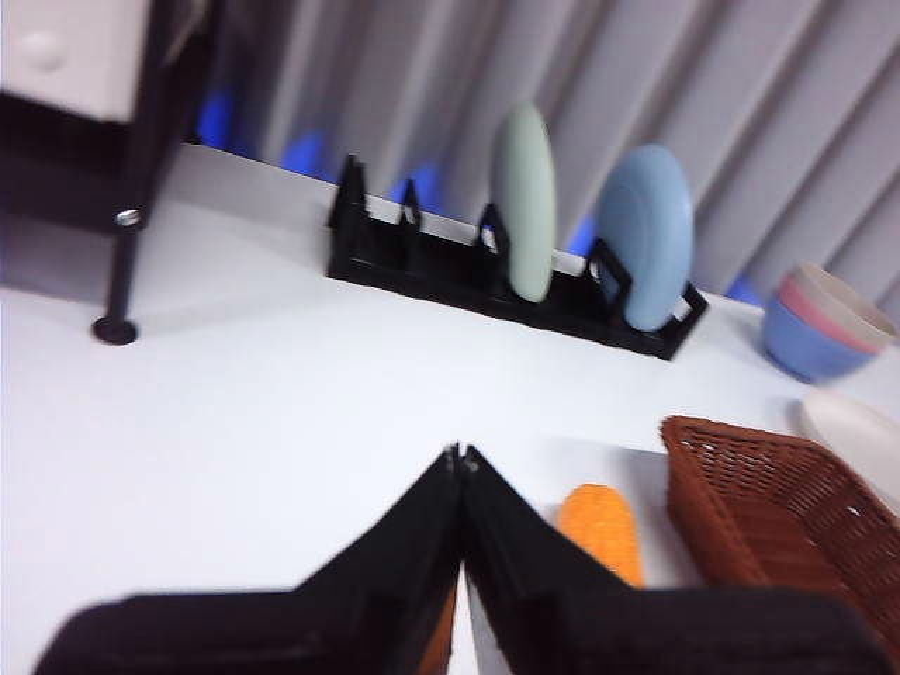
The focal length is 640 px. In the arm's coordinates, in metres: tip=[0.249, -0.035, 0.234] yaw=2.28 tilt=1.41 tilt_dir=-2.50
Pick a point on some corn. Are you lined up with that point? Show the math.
Corn: at (603, 529)
Where the gripper would land if lowered vertically: below the picture
Error right in the picture ≈ 0.152 m
Error up in the picture ≈ 0.168 m
Picture right, in the arm's axes = (cos(yaw), sin(yaw)) = (cos(2.28), sin(2.28)) = (-0.651, 0.759)
Picture up, in the arm's axes = (-sin(yaw), cos(yaw)) = (-0.759, -0.651)
Move = error right × picture right + error up × picture up = 0.152 × (-0.651, 0.759) + 0.168 × (-0.759, -0.651) = (-0.226, 0.006) m
New position = tip + move = (0.249, -0.035) + (-0.226, 0.006) = (0.023, -0.029) m
Distance to move = √((-0.226)² + 0.006²) = 0.226 m
Lined up (within 0.02 m)? 0.226 ≥ 0.02, so no
